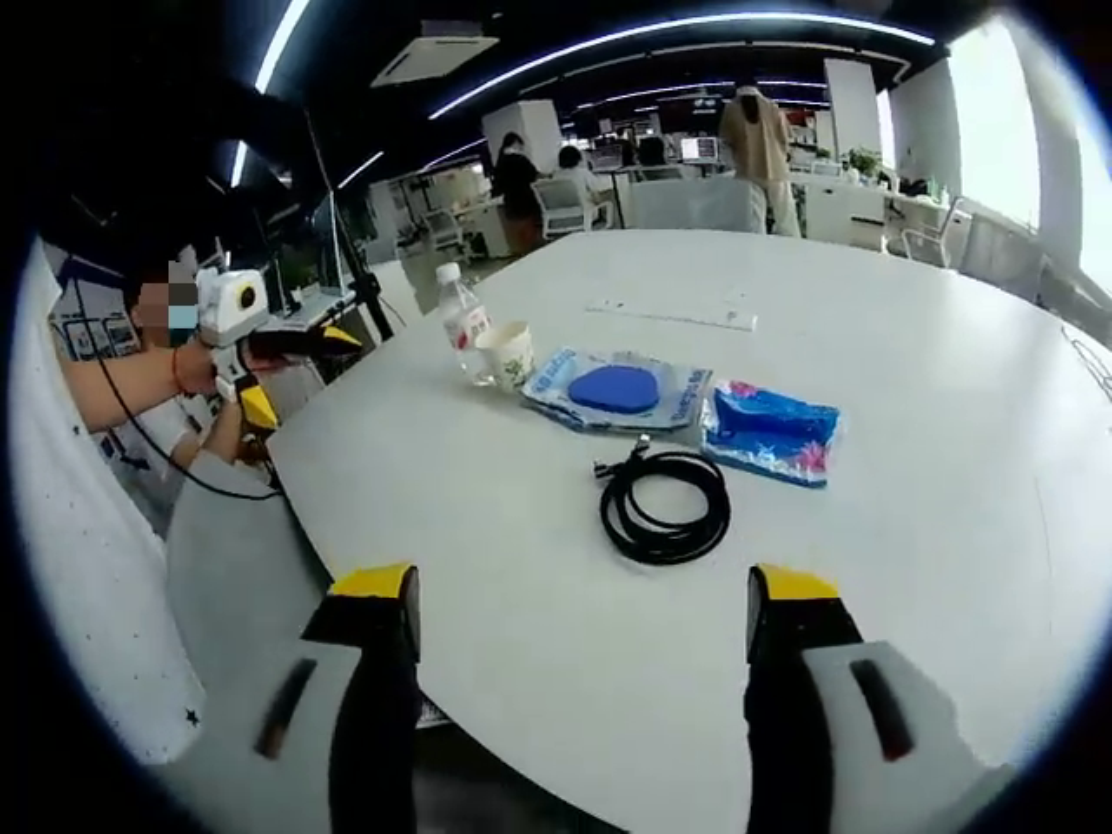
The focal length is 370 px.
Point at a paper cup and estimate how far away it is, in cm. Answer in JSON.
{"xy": [504, 346], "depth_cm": 42.8}
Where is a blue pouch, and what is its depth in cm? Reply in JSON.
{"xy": [767, 433], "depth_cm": 31.7}
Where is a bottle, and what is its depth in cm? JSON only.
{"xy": [464, 317], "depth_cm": 44.5}
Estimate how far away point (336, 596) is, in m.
0.074
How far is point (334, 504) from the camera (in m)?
0.382
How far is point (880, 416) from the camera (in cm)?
30.6
